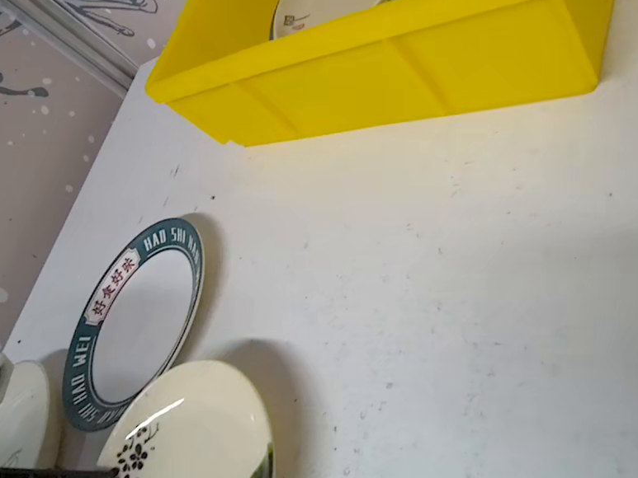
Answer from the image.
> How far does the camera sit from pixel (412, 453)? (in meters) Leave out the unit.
0.282
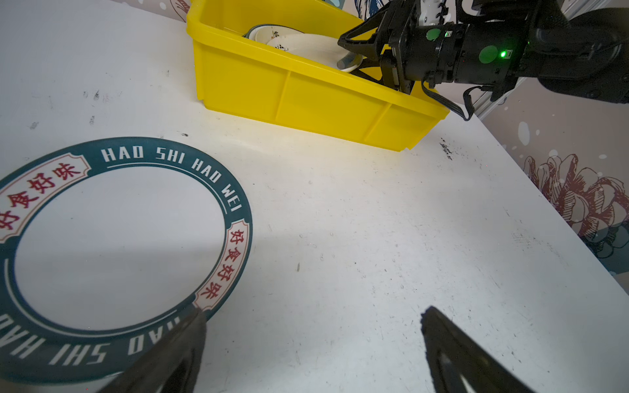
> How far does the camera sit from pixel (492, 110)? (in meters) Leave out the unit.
0.715
